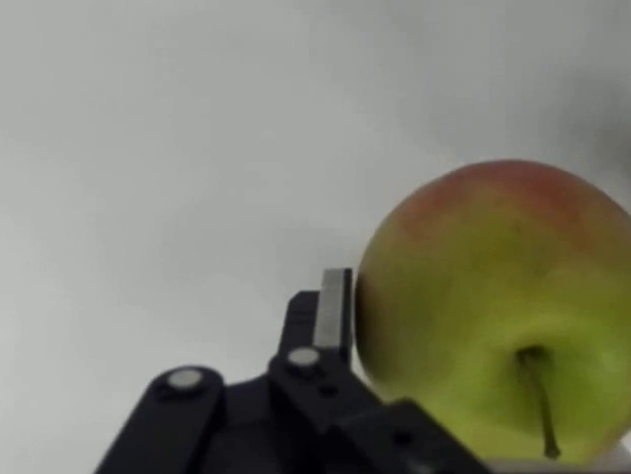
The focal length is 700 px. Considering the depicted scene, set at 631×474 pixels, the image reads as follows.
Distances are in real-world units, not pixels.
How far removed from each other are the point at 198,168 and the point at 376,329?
10.1cm

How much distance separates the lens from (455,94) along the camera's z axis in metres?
0.212

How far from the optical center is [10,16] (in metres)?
0.211

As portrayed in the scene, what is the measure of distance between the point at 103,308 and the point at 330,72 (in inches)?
4.41

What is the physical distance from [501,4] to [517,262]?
10.1 cm

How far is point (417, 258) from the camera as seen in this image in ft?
0.463

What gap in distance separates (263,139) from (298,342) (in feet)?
0.336

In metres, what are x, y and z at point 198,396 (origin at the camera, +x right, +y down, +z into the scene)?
(-0.018, 0.025, 0.114)

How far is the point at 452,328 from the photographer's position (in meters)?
0.134

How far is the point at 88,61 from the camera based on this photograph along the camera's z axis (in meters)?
0.215

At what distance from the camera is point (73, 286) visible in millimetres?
243

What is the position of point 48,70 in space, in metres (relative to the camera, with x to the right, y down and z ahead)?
(-0.080, -0.051, 0.216)

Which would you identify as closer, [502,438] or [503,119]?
[502,438]

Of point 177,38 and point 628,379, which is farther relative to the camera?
point 177,38

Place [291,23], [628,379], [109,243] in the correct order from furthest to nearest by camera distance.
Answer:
[109,243]
[291,23]
[628,379]

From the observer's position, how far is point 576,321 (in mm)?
131

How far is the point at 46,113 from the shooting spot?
221 millimetres

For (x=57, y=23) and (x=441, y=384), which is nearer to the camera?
(x=441, y=384)

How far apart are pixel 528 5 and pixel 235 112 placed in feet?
0.307

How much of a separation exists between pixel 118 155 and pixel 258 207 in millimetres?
47

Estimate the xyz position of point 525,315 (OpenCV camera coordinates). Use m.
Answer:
(0.040, 0.015, 0.131)

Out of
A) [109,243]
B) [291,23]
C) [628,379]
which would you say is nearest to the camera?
[628,379]

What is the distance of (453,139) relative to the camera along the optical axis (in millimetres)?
217
